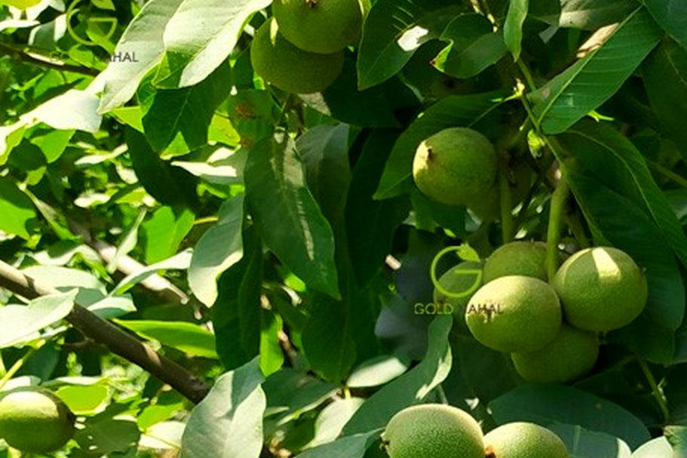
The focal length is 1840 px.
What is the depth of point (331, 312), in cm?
96.9
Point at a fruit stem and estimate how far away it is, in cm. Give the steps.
Position in the image: (556, 225)
Opposite edges: (548, 280), (562, 173)
Size in the image = sqrt((562 - 548)^2 + (280 - 173)^2) = 108 px
Actual size: about 5.1 cm
Depth = focal length * actual size / size in the image = 1840 * 5.1 / 108 = 86.9 cm
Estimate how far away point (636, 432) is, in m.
0.834
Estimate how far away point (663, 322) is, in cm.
85.9
